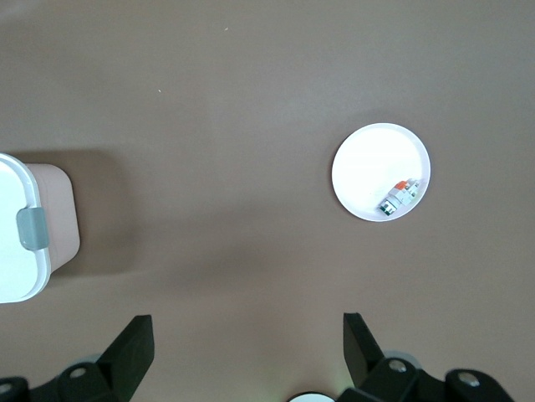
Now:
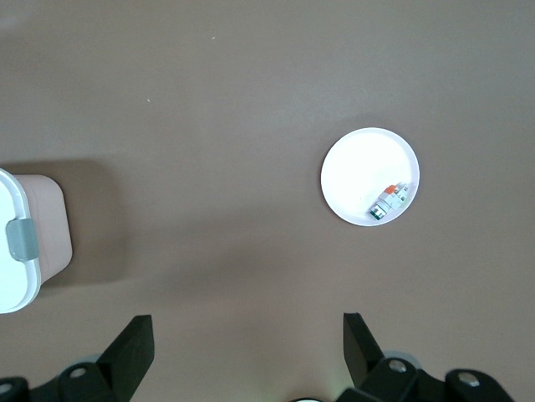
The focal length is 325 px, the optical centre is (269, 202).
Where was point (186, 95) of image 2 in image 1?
[198, 87]
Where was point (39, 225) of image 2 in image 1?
[49, 215]
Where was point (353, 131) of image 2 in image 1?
[365, 126]
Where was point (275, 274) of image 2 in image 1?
[283, 268]
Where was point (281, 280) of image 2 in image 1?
[289, 274]
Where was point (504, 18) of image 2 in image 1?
[521, 14]
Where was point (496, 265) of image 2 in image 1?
[504, 263]
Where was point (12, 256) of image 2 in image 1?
[23, 245]
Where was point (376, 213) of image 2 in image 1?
[386, 208]
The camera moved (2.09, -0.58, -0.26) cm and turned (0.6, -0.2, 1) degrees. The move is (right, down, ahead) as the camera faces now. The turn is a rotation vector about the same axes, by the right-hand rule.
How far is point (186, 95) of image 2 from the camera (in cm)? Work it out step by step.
In image 1: (198, 87)
Lens distortion: small
Without the rotation = (198, 87) rotated by (-0.6, 0.2, -1) degrees = (197, 92)
Parallax in x = 197 - 186 = 11 px
Pixels from centre = 197 - 269 = -72 px
Depth = (focal length * move right - pixels from centre * move ahead) / parallax = (325 * 2.09 - (-72) * (-0.26)) / 11 = (679.25 - 18.72) / 11 = 660.53 / 11 = 60.0 cm
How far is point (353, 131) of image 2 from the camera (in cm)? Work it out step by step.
In image 1: (365, 126)
Lens distortion: small
Without the rotation = (365, 126) rotated by (-0.6, 0.2, -1) degrees = (365, 128)
Parallax in x = 365 - 353 = 12 px
Pixels from centre = 365 - 269 = 96 px
Depth = (focal length * move right - pixels from centre * move ahead) / parallax = (325 * 2.09 - 96 * (-0.26)) / 12 = (679.25 - (-24.96)) / 12 = 704.21 / 12 = 58.7 cm
